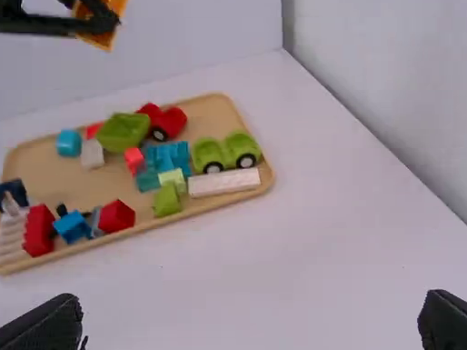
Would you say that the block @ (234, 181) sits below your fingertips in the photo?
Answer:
no
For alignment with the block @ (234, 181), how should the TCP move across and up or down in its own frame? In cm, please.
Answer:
2.4 cm left, 13.7 cm down
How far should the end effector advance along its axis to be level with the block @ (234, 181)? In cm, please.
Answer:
36.2 cm
